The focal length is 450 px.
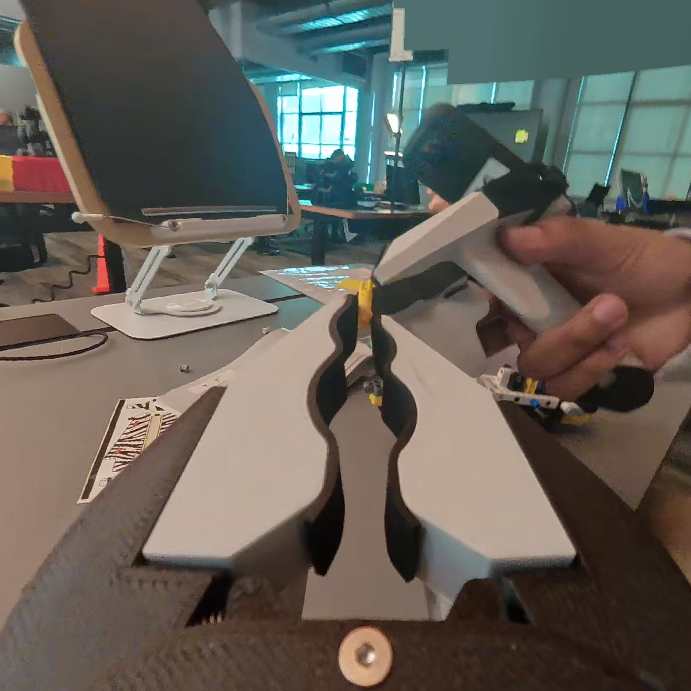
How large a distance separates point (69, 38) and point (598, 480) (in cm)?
61.5

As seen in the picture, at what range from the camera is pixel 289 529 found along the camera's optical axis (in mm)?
68

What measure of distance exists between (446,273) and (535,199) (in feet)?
0.167

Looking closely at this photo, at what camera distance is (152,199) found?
50.5cm

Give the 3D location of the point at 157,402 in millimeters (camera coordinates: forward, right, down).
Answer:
(424, -171, 53)

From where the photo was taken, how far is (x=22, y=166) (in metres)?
1.512

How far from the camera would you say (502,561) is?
0.203 ft

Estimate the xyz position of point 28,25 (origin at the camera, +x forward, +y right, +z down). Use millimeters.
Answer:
(451, -298, -304)

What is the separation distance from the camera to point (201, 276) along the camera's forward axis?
383.0 cm

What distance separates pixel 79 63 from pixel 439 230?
19.56 inches

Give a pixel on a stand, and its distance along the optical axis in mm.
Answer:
[163,233], 512 mm

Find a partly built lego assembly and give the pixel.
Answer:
[529,391]

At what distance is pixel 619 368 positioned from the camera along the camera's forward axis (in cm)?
21.3

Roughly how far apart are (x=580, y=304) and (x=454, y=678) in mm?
212

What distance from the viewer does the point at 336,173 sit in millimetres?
2797

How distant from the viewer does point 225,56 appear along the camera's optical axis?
0.662 meters
